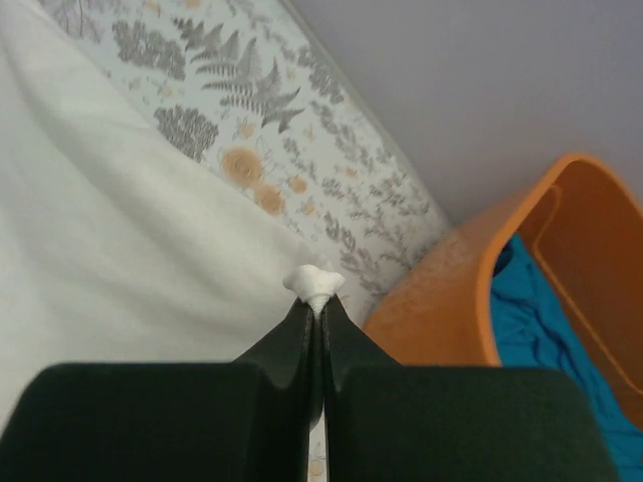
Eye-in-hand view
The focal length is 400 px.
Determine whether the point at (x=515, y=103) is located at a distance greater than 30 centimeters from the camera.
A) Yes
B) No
A
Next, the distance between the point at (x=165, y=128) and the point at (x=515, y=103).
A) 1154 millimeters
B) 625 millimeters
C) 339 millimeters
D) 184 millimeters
C
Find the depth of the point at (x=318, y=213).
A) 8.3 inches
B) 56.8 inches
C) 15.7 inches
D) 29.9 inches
C
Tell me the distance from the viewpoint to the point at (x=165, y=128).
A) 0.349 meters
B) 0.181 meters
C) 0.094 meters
A
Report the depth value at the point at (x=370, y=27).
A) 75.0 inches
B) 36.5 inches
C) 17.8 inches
C
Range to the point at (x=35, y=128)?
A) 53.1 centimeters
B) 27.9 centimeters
B
